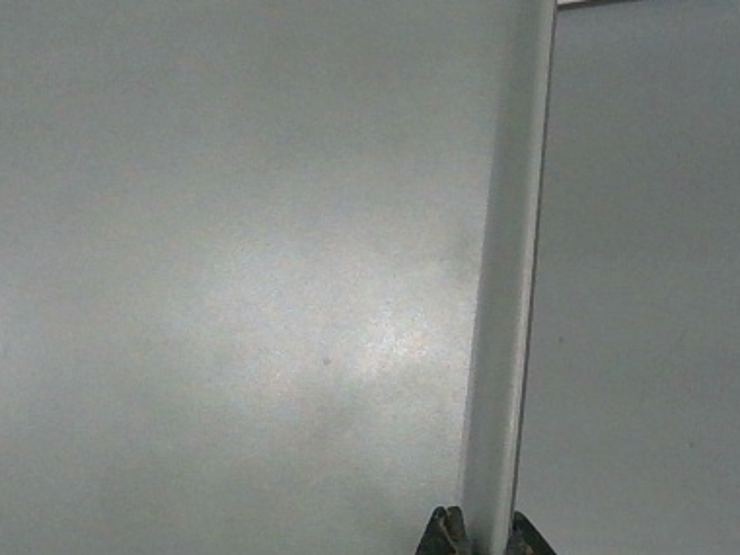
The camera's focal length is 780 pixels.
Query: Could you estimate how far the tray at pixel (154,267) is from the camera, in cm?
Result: It's roughly 13.3 cm from the lens.
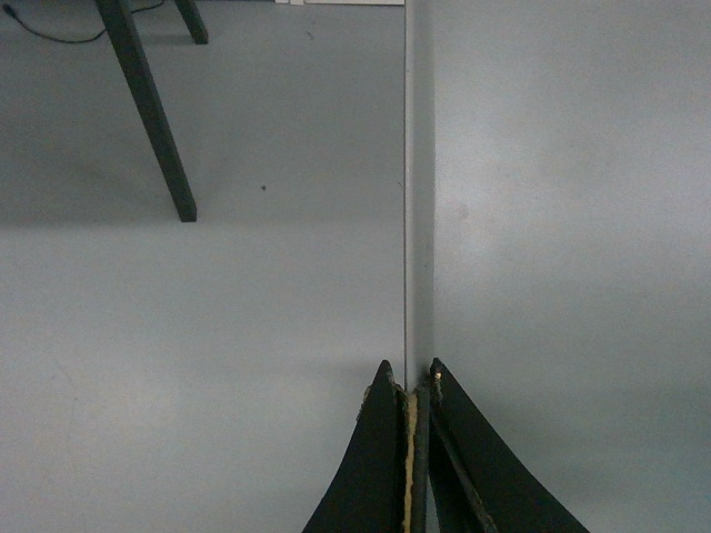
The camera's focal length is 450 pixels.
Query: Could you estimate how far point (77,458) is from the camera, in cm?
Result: It's roughly 84.4 cm from the lens.
